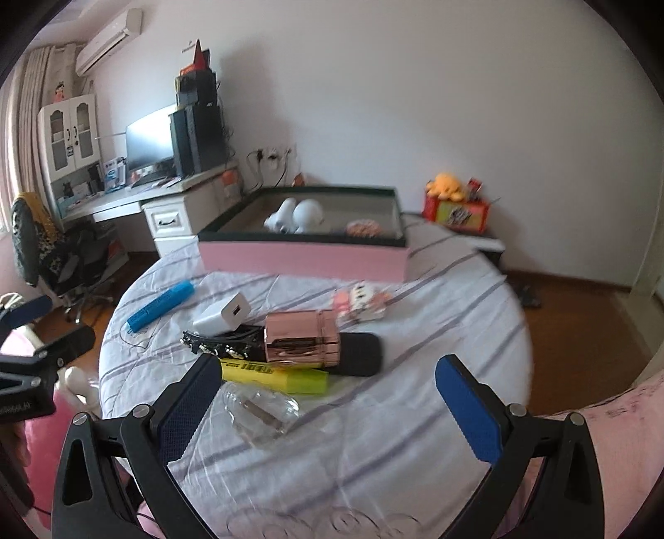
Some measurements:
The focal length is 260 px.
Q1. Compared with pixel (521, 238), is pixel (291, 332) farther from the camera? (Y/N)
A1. N

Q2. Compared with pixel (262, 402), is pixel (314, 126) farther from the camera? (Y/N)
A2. Y

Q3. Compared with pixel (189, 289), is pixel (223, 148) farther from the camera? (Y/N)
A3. Y

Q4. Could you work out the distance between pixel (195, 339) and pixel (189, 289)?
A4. About 10.7 cm

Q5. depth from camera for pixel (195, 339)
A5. About 21.5 cm

